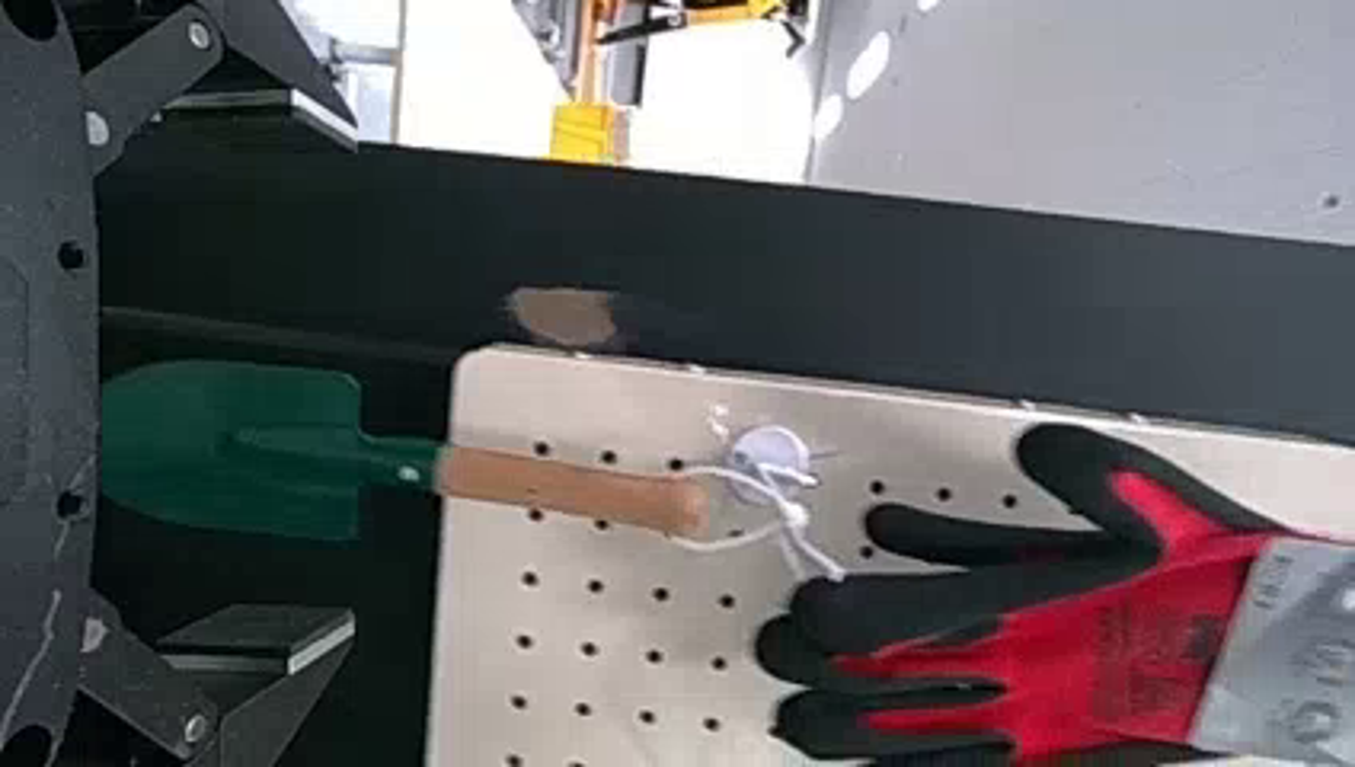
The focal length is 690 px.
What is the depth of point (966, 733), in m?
0.213
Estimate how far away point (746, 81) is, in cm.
439.4
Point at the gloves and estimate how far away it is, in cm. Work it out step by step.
Pixel: (1104, 637)
Edge pixels: (790, 609), (1243, 578)
Size in pixels = √((1243 - 790)² + (609 - 578)²) = 454 px
Physical size ≈ 13.7 cm
Depth = focal length × physical size / size in pixels = 690 × 13.7 / 454 = 20.8 cm
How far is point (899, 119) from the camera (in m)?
3.710
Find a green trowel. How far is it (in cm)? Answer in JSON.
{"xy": [238, 445], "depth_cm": 24.5}
